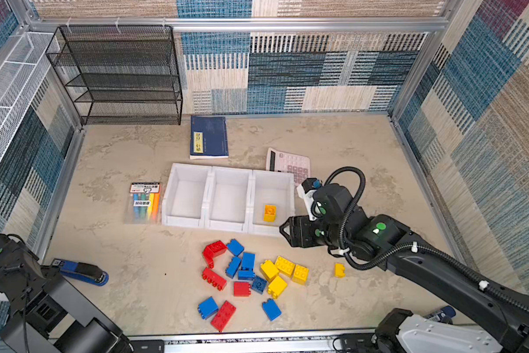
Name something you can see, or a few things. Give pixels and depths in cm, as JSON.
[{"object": "yellow studded lego", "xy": [284, 265], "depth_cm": 86.5}, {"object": "small yellow lego brick", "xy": [340, 269], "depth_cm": 86.4}, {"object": "blue lego", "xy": [272, 310], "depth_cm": 81.3}, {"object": "red long lego", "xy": [219, 321], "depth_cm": 78.4}, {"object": "yellow lego", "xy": [277, 287], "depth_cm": 82.9}, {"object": "black wire shelf rack", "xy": [113, 75], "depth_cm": 111.3}]
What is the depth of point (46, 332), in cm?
45.0
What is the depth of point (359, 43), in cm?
104.9
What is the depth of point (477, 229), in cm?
87.8
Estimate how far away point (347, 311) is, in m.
0.81
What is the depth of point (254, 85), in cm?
116.8
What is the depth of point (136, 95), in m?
1.18
